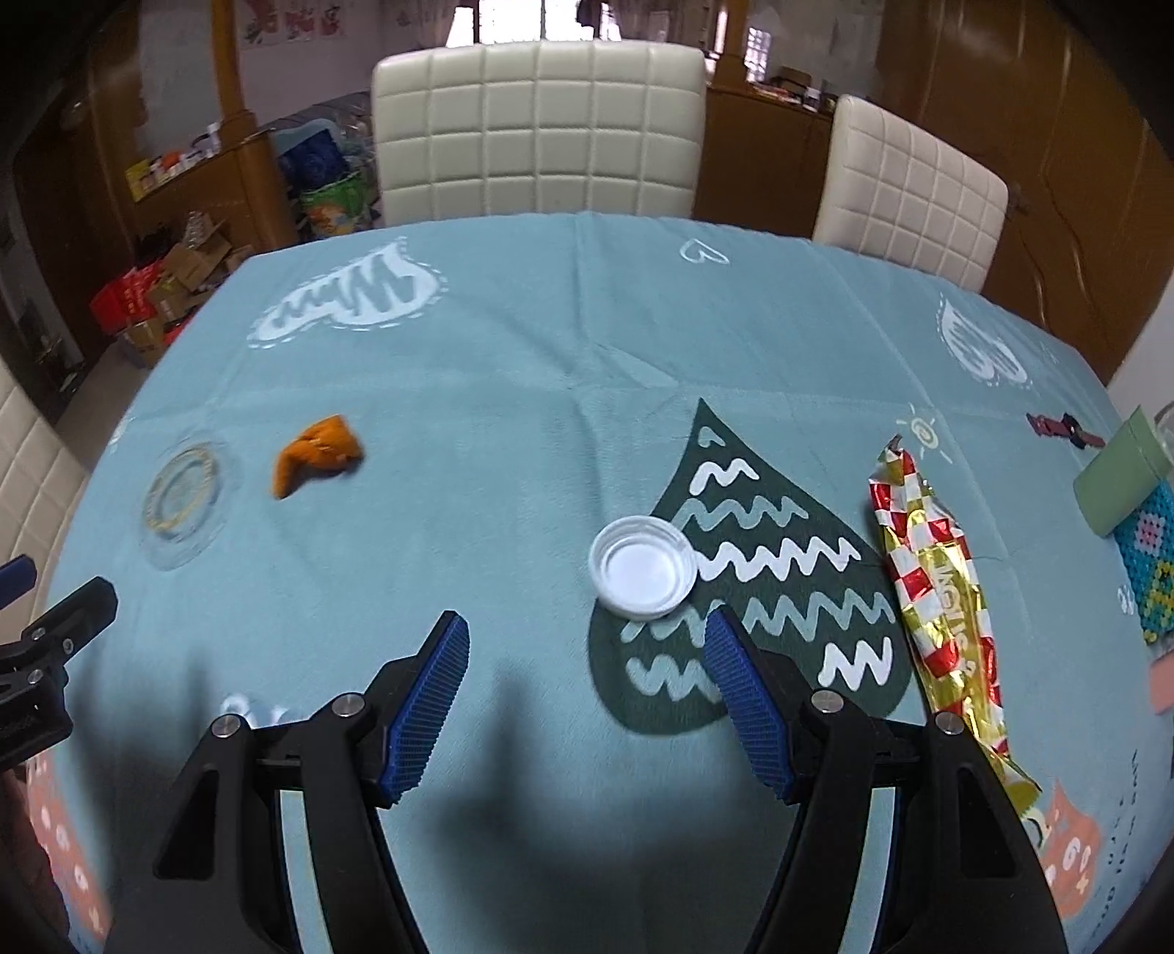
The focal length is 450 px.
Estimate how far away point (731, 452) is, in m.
0.212
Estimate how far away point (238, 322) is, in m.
0.278
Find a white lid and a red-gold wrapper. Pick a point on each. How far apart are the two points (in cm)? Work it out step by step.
White lid: pixel (643, 565), depth ≈ 17.0 cm
Red-gold wrapper: pixel (935, 587), depth ≈ 15.3 cm
Difference across the image ≈ 13.3 cm
Depth difference = 17.0 - 15.3 = 1.7 cm
Total distance = sqrt(difference across the image^2 + depth difference^2) = sqrt(13.3^2 + 1.7^2) = 13.4 cm
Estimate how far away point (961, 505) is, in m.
0.202
